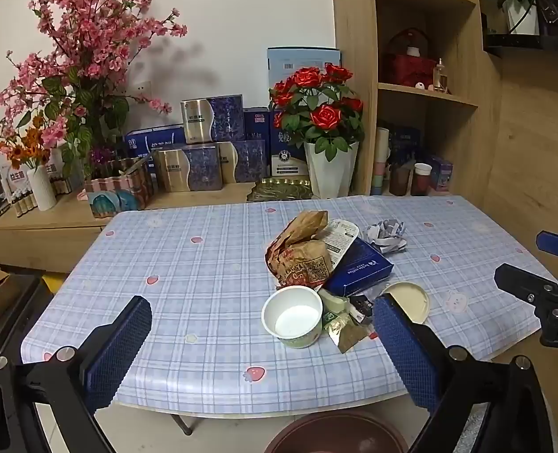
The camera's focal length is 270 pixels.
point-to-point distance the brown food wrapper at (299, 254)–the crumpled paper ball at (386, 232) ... 21.8 cm
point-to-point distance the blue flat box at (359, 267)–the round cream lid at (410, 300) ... 11.5 cm
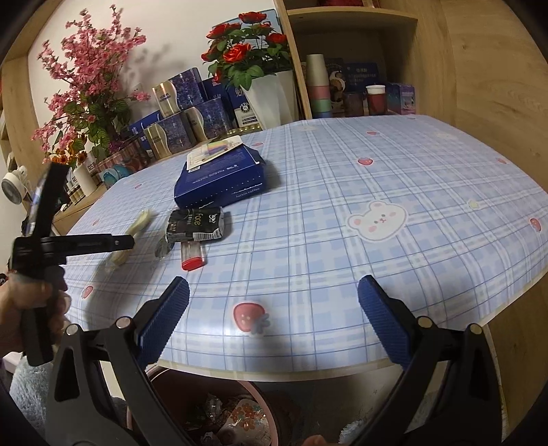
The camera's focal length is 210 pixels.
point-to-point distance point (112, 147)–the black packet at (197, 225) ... 109.4 cm
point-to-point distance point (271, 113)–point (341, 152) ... 33.8 cm
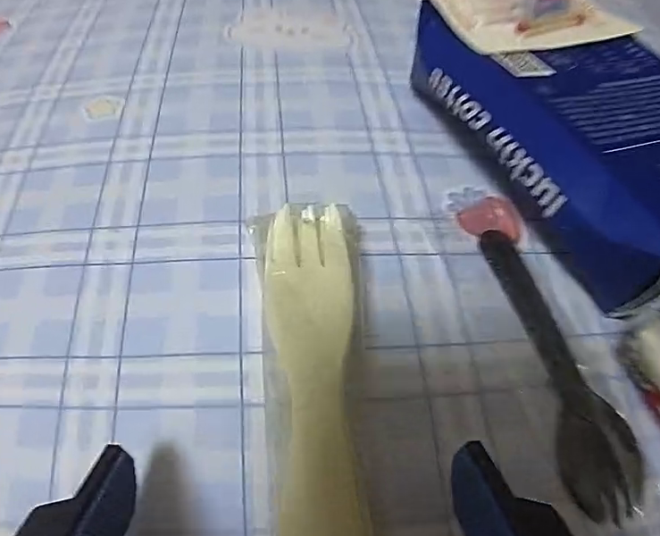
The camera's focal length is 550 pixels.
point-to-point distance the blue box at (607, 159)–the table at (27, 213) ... 20.1 cm
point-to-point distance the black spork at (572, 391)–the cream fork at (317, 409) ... 7.9 cm
